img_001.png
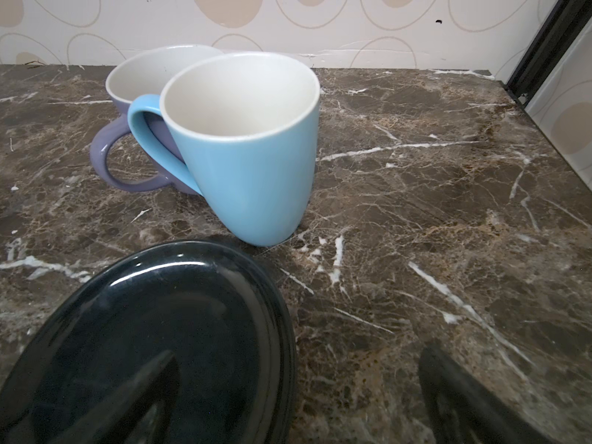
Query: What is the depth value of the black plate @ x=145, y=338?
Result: around 153 millimeters
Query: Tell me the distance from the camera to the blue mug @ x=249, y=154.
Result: around 112 millimeters
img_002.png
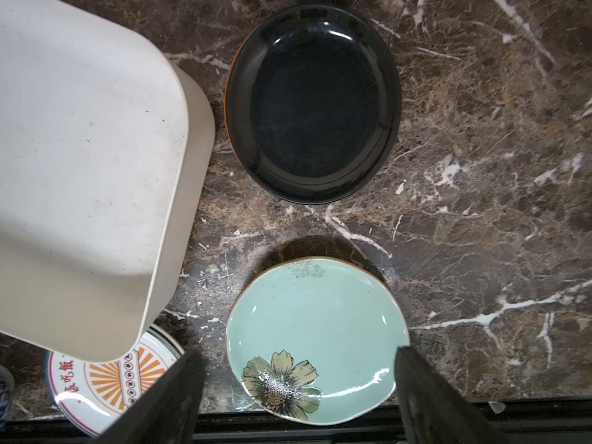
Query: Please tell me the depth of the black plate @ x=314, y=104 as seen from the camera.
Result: around 228 millimeters
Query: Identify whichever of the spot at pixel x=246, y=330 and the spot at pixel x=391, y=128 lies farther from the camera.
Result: the spot at pixel x=246, y=330
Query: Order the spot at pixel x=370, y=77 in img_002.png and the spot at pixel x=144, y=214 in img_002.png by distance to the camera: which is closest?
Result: the spot at pixel x=370, y=77 in img_002.png
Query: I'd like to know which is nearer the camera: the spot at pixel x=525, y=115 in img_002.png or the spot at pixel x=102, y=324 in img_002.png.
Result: the spot at pixel x=525, y=115 in img_002.png
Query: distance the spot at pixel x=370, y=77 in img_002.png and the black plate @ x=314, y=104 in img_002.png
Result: around 52 millimeters
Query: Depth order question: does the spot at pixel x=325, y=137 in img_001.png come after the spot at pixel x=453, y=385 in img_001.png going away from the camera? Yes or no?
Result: yes
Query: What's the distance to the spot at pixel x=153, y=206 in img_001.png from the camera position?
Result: around 224 millimeters
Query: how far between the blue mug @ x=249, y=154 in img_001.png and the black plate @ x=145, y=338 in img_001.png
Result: around 124 millimeters
